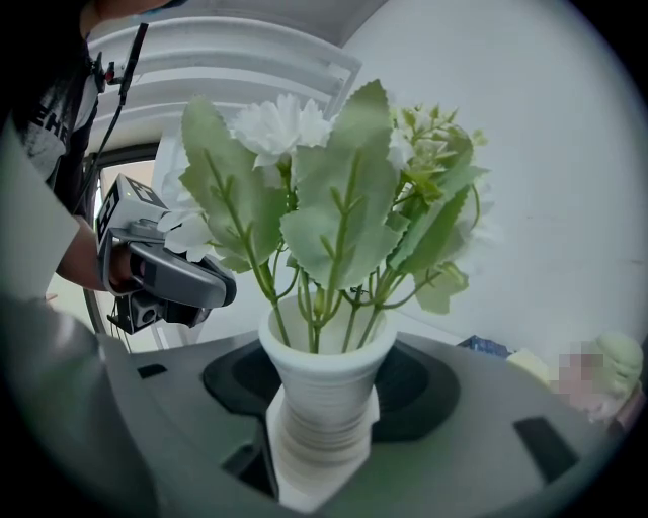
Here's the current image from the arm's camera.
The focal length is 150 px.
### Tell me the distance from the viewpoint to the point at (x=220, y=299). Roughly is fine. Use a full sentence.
The range from the camera to the point at (x=220, y=299) is 10 cm.

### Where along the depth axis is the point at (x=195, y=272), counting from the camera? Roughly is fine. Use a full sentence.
The point at (x=195, y=272) has a depth from the camera of 10 cm.

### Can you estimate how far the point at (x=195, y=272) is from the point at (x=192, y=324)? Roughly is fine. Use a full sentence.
The actual distance between the point at (x=192, y=324) and the point at (x=195, y=272) is close to 8 cm.

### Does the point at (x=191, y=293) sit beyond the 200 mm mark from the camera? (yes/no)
no

